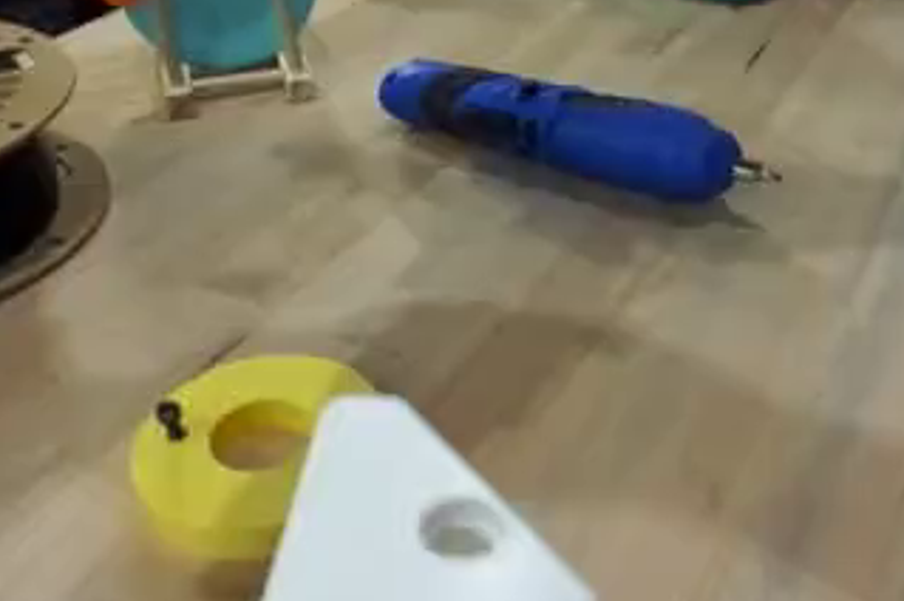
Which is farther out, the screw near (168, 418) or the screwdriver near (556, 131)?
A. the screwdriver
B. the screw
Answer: A. the screwdriver
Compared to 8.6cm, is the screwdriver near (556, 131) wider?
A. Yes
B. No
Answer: B. No
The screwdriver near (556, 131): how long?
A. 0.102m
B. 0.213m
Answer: B. 0.213m
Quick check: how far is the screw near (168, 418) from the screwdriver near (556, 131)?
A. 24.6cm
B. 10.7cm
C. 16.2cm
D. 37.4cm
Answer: A. 24.6cm
